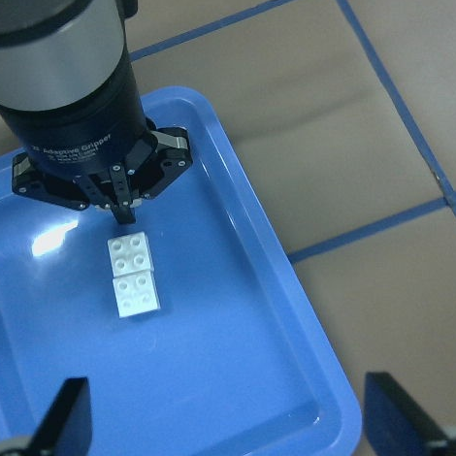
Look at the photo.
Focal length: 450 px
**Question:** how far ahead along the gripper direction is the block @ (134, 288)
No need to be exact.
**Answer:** It's 21 cm.

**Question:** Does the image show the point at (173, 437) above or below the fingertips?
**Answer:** In the image, the point at (173, 437) is below the fingertips.

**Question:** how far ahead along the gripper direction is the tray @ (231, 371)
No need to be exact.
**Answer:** It's 20 cm.

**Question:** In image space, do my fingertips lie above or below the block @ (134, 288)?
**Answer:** In the photo, the fingertips are below the block @ (134, 288).

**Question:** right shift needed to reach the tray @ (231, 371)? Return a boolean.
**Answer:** true

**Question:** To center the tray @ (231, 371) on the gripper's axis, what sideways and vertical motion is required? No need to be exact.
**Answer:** The gripper should go 2 cm right and 9 cm down.

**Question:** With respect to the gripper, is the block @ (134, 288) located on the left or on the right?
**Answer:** Left, as far as I can tell.

